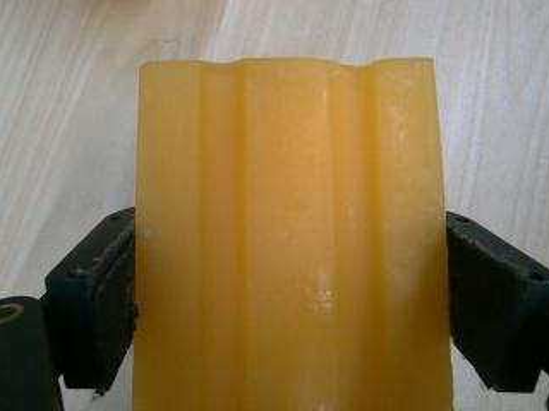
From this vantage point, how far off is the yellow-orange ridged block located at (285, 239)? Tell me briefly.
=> The yellow-orange ridged block located at (285, 239) sits about 7.7 centimetres away.
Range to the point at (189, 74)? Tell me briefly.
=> 8.1 centimetres from the camera.
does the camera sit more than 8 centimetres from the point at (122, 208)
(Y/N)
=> Y
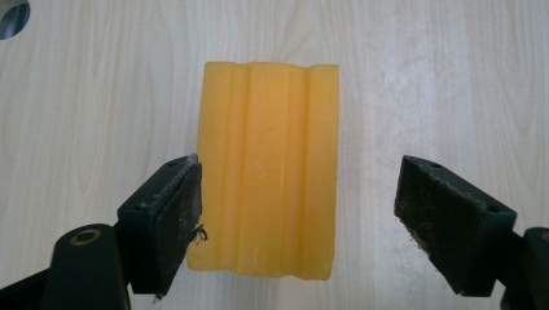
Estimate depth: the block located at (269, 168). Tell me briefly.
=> It's about 13.7 centimetres away.
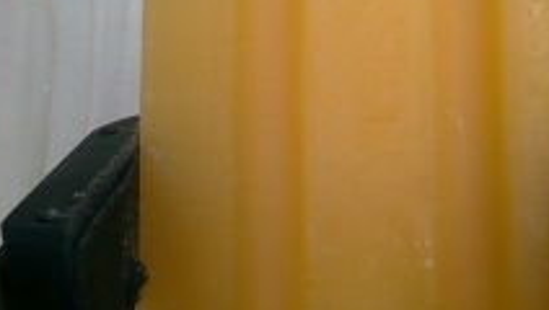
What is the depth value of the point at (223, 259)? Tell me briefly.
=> Around 8.1 centimetres.
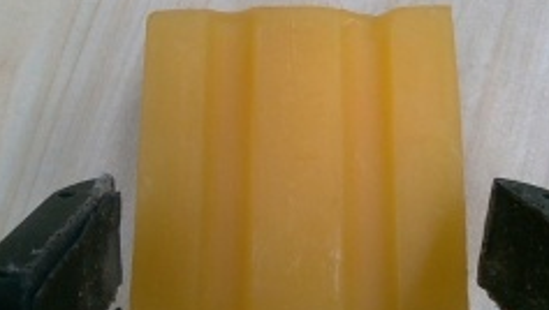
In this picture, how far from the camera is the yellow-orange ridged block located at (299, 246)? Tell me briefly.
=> Looks like 10.4 centimetres.
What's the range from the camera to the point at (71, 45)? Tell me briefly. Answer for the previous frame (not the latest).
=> It's 20.6 centimetres away.
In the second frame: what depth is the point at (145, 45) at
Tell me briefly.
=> 24.5 centimetres.
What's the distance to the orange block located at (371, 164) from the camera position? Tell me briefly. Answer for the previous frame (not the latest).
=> 7.8 centimetres from the camera.
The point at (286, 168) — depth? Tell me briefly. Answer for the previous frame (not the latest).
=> Estimated at 7.9 centimetres.
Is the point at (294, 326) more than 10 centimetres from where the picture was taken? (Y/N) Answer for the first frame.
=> N
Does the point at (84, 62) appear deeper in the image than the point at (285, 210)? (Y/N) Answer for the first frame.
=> Y
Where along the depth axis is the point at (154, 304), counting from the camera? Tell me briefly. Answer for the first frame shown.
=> Roughly 7.7 centimetres.
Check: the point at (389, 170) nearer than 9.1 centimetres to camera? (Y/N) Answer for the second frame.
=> N
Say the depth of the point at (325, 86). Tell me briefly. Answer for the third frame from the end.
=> Depth: 14.1 centimetres.
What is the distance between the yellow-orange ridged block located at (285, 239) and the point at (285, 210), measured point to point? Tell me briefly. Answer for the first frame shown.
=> Somewhere around 0.6 centimetres.
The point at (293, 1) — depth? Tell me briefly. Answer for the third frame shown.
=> Roughly 7.9 centimetres.
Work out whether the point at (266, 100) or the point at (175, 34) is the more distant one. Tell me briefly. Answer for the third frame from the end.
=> Looks like the point at (175, 34).
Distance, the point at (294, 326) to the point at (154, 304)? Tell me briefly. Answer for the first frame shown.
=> ~2.9 centimetres
